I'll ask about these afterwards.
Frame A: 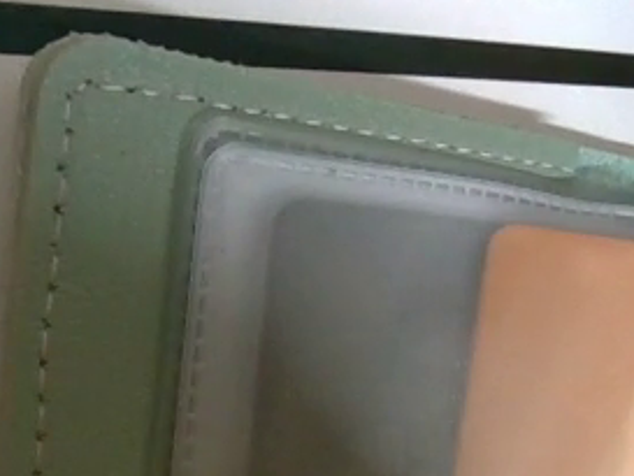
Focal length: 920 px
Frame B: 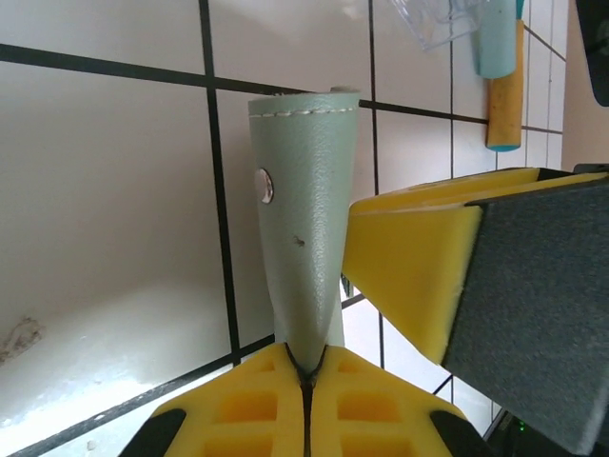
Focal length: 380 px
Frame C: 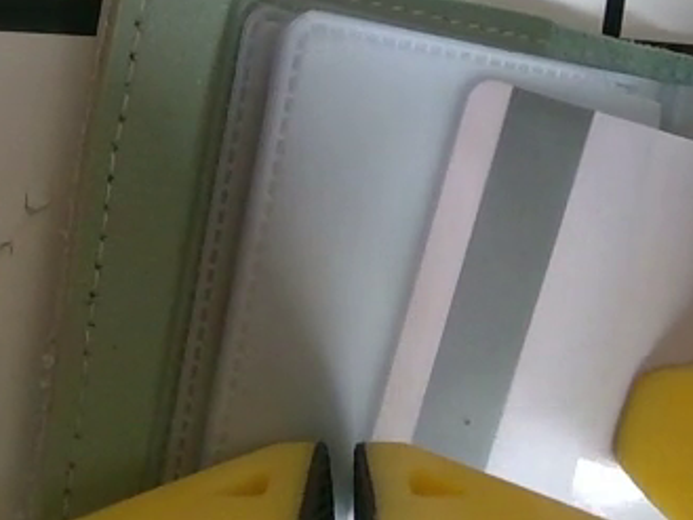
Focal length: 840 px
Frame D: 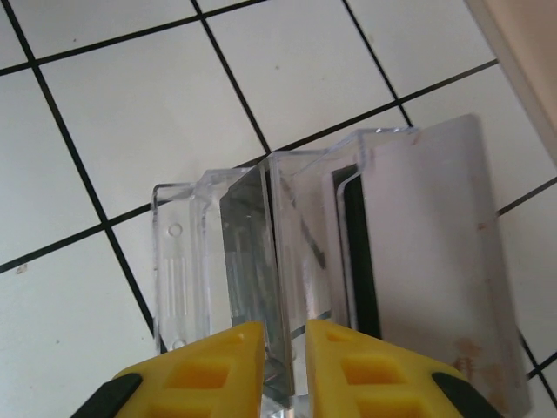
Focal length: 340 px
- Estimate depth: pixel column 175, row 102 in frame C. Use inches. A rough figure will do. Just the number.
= 3
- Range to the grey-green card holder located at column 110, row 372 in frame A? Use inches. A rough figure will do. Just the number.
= 3
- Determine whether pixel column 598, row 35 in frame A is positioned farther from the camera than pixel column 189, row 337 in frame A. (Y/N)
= Y.
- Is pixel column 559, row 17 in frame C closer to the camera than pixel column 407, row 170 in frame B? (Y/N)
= Y.
